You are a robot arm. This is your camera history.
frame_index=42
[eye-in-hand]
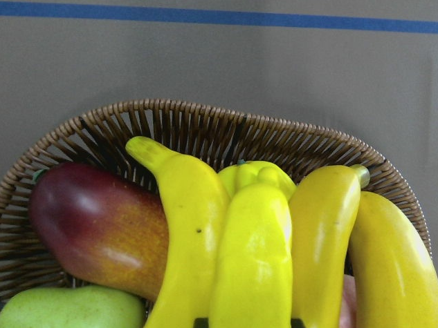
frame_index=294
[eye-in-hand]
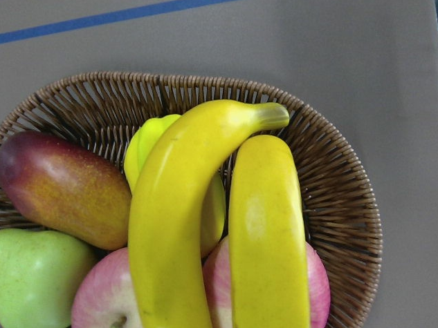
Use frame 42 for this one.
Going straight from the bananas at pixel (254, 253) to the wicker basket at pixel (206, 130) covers 107 mm.
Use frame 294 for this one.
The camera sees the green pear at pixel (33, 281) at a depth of 213 mm.
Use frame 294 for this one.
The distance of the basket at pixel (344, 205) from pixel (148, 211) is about 136 mm.
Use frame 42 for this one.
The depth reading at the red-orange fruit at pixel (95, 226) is 176 mm.
